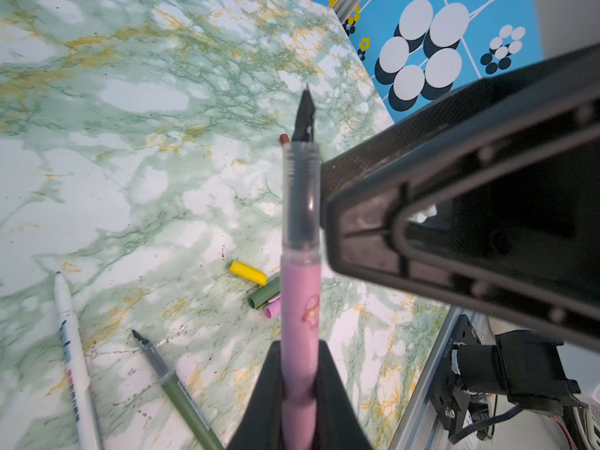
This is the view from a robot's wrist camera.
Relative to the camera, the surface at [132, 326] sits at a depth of 201 mm.
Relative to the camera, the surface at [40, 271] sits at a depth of 179 mm.
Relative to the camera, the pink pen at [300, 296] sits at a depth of 69 mm.
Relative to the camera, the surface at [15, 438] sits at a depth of 155 mm.
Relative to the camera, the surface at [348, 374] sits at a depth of 310 mm.
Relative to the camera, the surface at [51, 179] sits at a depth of 196 mm.
